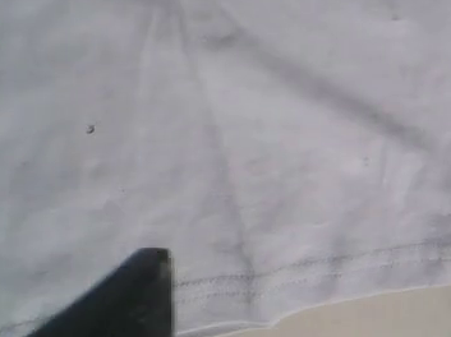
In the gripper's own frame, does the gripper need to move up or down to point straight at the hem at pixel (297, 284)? down
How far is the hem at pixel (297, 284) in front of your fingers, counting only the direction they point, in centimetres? 12.6
